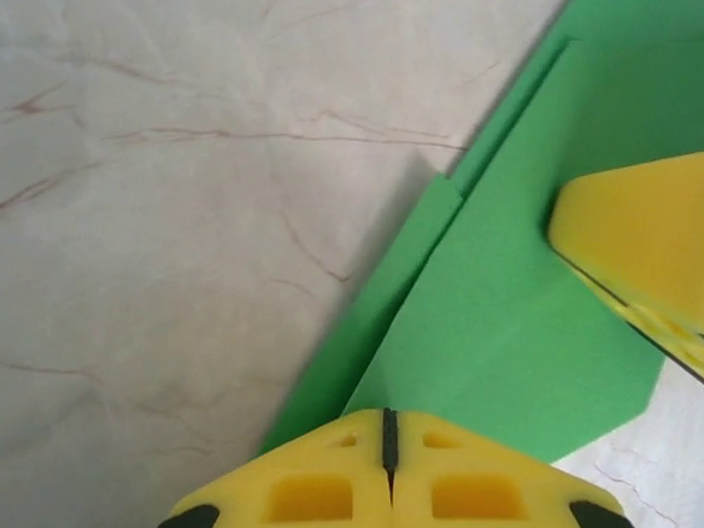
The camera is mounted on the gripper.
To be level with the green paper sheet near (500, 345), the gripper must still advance 1.1 inches.
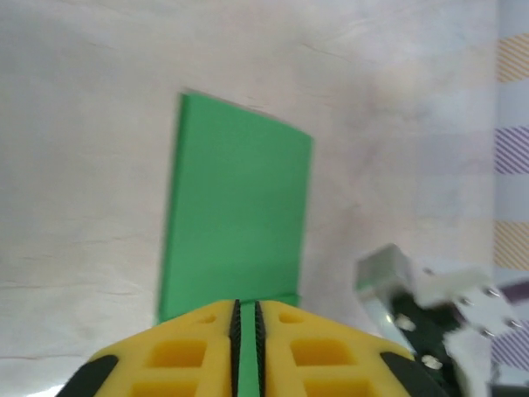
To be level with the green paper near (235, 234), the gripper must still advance 3.3 inches.
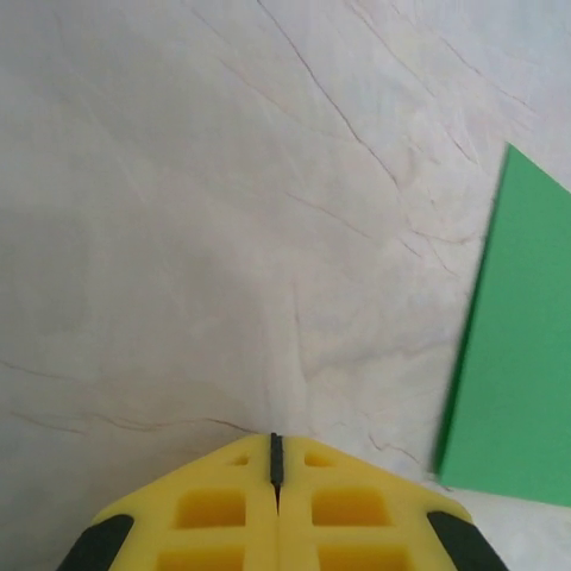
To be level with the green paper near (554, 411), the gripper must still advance 2.0 inches.
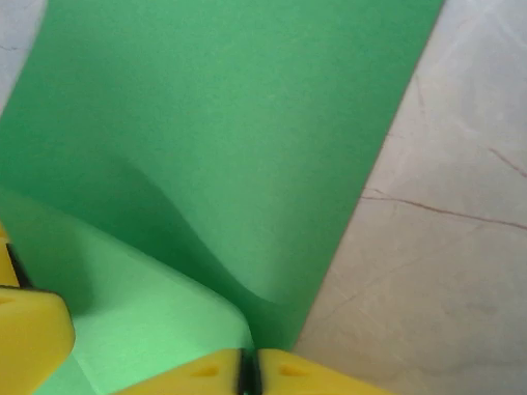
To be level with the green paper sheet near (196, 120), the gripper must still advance 1.0 inches.
